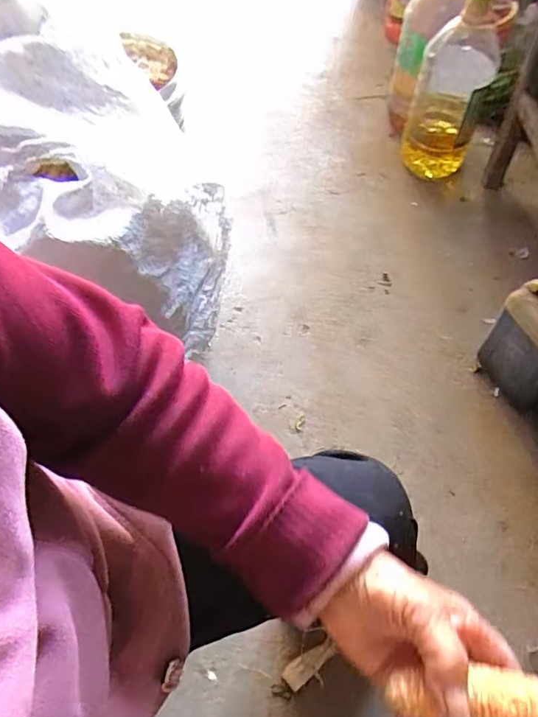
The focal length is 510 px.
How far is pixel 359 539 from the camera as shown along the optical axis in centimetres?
27.8

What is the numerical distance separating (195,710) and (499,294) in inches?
37.92

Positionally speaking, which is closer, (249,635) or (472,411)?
(249,635)

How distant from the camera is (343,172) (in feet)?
4.36

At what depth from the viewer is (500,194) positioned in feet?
4.07

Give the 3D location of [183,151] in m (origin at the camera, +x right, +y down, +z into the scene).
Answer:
(-0.130, -0.314, 0.821)

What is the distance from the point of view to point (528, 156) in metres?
1.23

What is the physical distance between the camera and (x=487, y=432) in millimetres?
924

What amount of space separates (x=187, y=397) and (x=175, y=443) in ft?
0.10

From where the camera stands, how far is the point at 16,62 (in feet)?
2.11

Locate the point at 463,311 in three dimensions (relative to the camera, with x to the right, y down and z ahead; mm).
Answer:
(416, -98, 1078)

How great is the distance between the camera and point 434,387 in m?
0.99

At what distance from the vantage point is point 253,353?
40.63 inches

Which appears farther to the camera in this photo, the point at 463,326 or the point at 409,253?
the point at 409,253

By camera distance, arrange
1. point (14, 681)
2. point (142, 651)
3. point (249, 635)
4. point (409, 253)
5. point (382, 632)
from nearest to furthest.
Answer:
point (14, 681), point (382, 632), point (142, 651), point (249, 635), point (409, 253)

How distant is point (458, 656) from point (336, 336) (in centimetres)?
85.5

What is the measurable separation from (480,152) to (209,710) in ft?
4.45

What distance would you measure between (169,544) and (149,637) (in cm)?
6.3

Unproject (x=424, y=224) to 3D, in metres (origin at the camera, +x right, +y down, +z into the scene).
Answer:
(0.370, -0.314, 1.227)

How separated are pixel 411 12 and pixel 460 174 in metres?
0.45

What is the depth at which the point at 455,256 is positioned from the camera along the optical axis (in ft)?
3.83

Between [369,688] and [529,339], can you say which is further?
[529,339]

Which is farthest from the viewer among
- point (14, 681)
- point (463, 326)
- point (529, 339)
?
point (463, 326)
